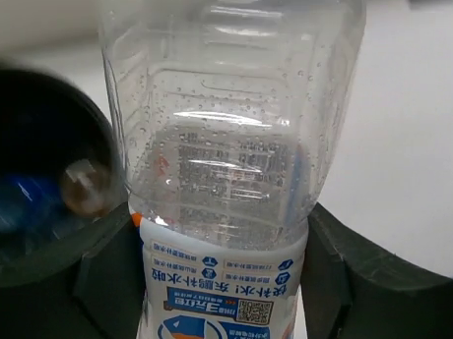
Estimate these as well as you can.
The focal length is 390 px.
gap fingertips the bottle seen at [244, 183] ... 2.5 centimetres
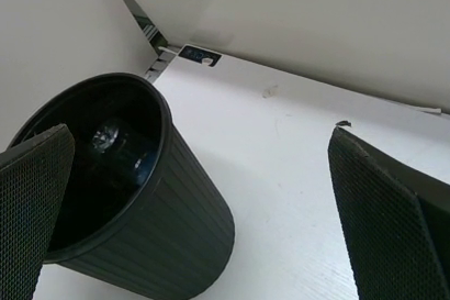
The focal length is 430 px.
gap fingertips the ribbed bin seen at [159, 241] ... 36.9 centimetres
